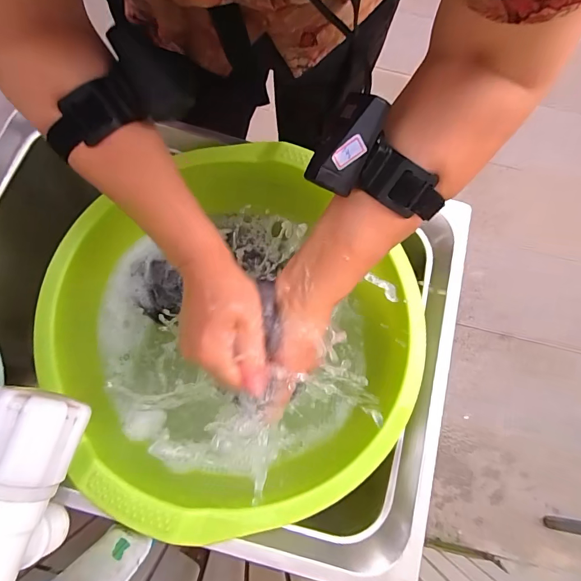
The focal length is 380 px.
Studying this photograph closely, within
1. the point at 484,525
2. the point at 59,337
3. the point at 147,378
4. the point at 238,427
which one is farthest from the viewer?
the point at 484,525

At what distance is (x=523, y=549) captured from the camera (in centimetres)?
109.0

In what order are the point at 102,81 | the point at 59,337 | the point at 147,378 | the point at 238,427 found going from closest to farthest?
the point at 102,81 < the point at 238,427 < the point at 59,337 < the point at 147,378

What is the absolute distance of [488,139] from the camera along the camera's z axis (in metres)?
0.260

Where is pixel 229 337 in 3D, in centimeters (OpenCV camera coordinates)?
(-5.1, 3.8, 30.9)

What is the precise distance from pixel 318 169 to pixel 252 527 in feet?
1.058

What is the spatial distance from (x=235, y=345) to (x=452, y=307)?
0.262 metres

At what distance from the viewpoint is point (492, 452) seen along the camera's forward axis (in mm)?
1161

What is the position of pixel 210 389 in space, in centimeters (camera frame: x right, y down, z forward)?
(-7.8, 9.5, 36.7)

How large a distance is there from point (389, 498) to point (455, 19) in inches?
16.50

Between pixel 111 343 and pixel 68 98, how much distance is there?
0.966 feet

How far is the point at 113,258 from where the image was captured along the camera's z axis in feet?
1.526

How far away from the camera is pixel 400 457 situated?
1.358 ft

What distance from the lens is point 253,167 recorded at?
1.450ft

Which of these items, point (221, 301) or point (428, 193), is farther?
point (221, 301)

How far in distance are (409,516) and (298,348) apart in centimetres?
21.1

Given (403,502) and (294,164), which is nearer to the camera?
(403,502)

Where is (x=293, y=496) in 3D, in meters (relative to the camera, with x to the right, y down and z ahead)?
(0.001, 0.193, 0.365)

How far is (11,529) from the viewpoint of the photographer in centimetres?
12.6

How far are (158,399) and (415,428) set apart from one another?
266mm

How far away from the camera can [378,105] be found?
26.2 centimetres

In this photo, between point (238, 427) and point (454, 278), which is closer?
point (238, 427)

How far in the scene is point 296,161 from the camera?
439 millimetres
